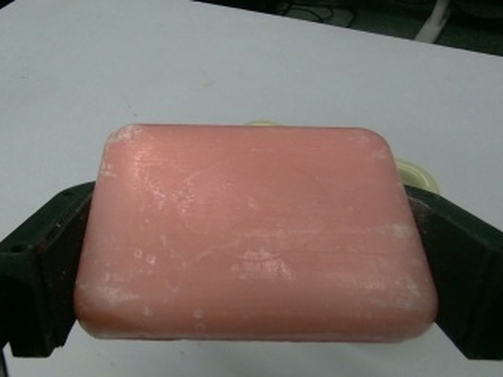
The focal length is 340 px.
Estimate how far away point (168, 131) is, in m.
0.086
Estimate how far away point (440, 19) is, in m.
1.194
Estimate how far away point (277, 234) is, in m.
0.071
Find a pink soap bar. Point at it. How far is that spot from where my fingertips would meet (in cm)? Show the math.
Where the fingertips would meet: at (241, 208), depth ≈ 11.2 cm
Pink soap bar: at (253, 242), depth ≈ 7.0 cm
Ahead = object depth - fingertip depth = 7.0 - 11.2 = -4.2 cm
Right of the fingertips ≈ -0.1 cm
Down from the fingertips ≈ 0.5 cm
Distance = √(ahead² + right² + down²) = √((-4.2)² + (-0.1)² + 0.5²) = 4.2 cm
